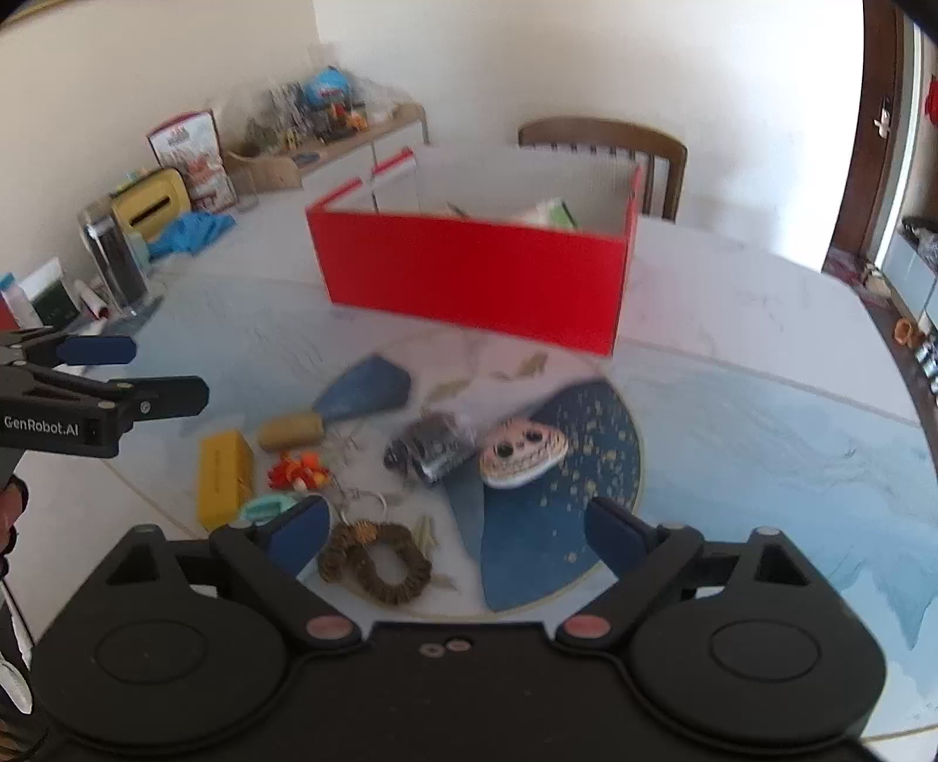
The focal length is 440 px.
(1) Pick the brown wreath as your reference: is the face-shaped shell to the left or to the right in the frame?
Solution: Right
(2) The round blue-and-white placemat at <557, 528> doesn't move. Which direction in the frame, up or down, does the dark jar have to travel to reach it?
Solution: Down
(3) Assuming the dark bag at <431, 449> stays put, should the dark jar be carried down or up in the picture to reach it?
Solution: Down
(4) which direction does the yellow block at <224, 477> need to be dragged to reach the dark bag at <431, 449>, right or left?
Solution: Right
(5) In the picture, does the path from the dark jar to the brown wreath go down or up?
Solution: Down
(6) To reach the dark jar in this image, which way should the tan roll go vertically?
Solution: Up
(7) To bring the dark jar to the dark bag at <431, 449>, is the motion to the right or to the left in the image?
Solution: Right
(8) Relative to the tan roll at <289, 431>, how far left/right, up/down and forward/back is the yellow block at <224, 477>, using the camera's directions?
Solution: Left: 0.031 metres / down: 0.028 metres / back: 0.045 metres
